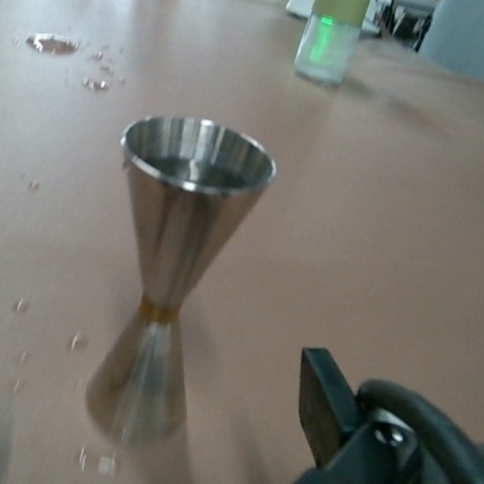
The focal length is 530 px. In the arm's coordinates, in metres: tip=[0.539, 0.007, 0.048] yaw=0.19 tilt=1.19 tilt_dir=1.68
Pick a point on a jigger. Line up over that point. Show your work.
Jigger: at (179, 250)
Going straight down, the gripper lands at: (124, 474)
Offset right in the image ≈ 0.004 m
Offset up in the image ≈ 0.017 m
Image right, in the arm's axes = (cos(yaw), sin(yaw)) = (cos(0.19), sin(0.19)) = (0.982, 0.189)
Image up, in the arm's axes = (-sin(yaw), cos(yaw)) = (-0.189, 0.982)
Move = offset right · image right + offset up · image up = 0.004 · (0.982, 0.189) + 0.017 · (-0.189, 0.982) = (0.001, 0.017) m
Target = tip + move = (0.539, 0.007) + (0.001, 0.017) = (0.540, 0.024) m
Length of the move = √(0.001² + 0.017²) = 0.017 m
Lined up before the move (within 0.02 m)? 0.017 < 0.02, so yes
